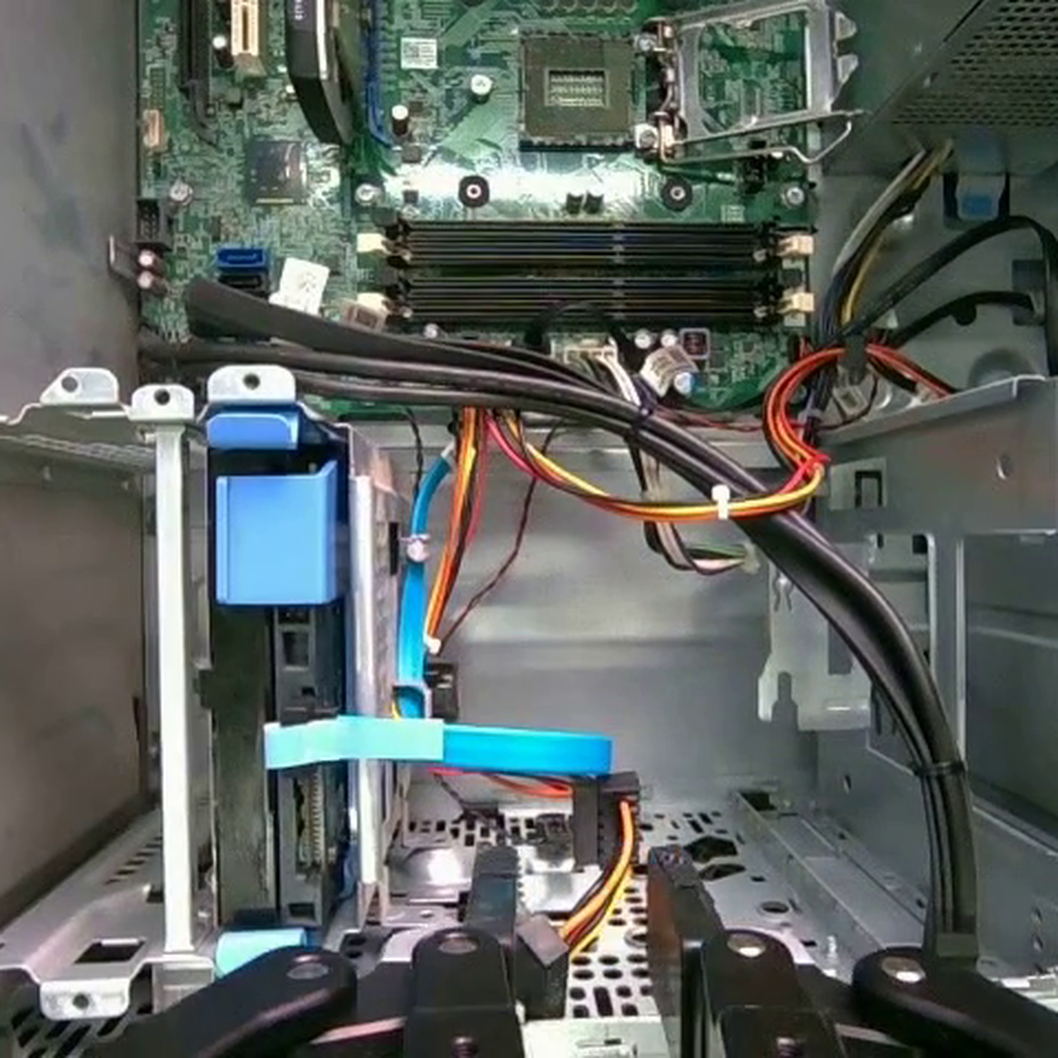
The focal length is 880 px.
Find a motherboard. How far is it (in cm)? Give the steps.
Location: (477, 166)
Endpoints: (142, 187), (812, 207)
Size in the image = √((812 − 142)² + (207 − 187)²) = 670 px
Real size ≈ 24.4 cm
Distance from the camera = focal length × real size / size in the image = 880 × 24.4 / 670 = 32.0 cm
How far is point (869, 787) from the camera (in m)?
0.286
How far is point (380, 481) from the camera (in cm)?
20.9
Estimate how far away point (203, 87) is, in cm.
31.0
